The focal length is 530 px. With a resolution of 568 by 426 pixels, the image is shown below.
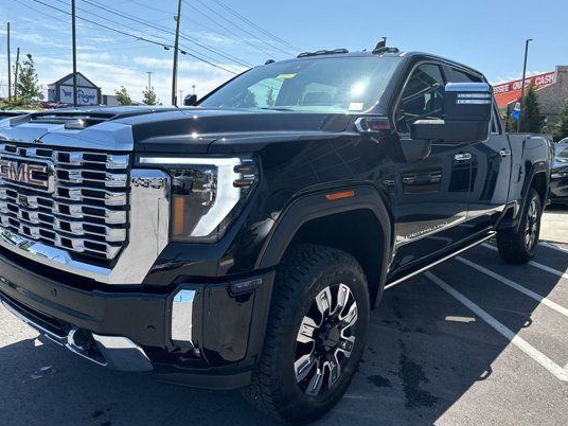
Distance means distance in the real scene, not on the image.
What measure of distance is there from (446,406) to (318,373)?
0.83 metres

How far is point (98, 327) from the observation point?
2144mm

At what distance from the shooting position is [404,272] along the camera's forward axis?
3589 millimetres

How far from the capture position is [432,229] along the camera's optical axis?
3694 millimetres

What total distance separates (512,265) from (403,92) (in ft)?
12.2

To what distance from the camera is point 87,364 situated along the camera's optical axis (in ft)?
10.8

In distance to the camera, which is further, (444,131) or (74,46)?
(74,46)

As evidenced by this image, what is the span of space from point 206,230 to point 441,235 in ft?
7.64

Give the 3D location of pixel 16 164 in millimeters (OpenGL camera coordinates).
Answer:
(-1269, 229, -2495)

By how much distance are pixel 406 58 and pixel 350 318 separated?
5.88 feet

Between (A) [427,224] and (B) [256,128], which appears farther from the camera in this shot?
(A) [427,224]

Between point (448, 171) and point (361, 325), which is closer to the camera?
point (361, 325)

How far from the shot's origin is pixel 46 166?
230cm

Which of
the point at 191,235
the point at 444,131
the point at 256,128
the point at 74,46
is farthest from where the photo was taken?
the point at 74,46

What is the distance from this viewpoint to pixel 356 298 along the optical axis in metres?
2.88

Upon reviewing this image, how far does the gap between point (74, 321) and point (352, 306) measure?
1.40 m

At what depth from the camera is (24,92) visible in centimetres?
6043

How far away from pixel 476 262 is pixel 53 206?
17.2 feet

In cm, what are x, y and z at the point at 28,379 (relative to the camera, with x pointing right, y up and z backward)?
(-148, -97, -307)

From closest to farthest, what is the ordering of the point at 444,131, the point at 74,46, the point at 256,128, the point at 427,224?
the point at 256,128 < the point at 444,131 < the point at 427,224 < the point at 74,46

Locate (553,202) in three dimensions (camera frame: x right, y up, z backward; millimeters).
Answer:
(6011, 226, -11924)

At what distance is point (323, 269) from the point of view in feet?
8.31

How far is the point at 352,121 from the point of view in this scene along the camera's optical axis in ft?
9.40
